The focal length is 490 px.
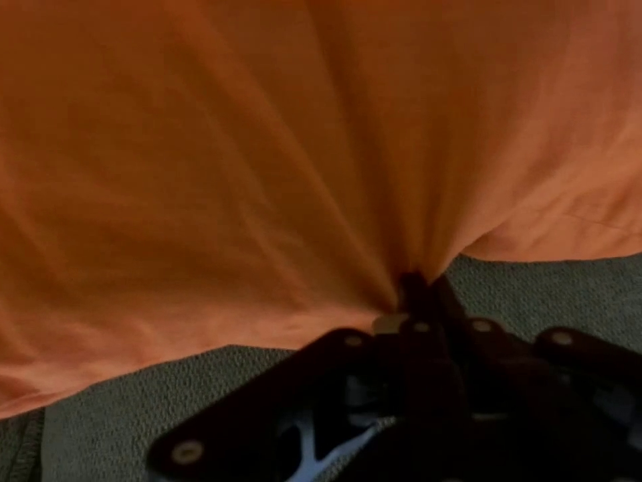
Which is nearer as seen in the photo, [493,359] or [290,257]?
[493,359]

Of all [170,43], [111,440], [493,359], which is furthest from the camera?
[111,440]

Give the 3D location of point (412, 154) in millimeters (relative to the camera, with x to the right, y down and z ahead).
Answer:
(30, -29, 161)

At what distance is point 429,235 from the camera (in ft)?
0.53

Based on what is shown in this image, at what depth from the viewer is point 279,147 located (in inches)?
6.32

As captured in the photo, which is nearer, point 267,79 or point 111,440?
point 267,79

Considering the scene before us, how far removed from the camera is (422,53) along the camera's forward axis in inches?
6.26

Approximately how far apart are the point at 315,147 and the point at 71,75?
79mm

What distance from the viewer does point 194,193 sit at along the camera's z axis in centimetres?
16.2

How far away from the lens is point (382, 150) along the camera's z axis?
161mm

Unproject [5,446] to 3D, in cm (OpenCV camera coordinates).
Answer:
(-16.4, 10.7, 26.1)

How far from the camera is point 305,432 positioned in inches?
4.12

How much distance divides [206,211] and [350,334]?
70mm

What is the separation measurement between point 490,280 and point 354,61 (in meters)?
0.16

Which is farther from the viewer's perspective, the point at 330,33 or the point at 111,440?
the point at 111,440

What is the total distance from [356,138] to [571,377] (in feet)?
0.31

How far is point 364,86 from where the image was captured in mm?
159

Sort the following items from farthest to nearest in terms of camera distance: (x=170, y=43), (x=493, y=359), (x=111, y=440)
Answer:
(x=111, y=440), (x=170, y=43), (x=493, y=359)

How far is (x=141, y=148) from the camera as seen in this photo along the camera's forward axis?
16.0 centimetres

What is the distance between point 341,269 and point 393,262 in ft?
0.06

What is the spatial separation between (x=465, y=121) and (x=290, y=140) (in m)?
0.06

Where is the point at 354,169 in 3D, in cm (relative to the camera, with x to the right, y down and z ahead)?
(1.1, -2.3, 16.1)

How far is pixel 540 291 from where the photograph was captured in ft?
0.88
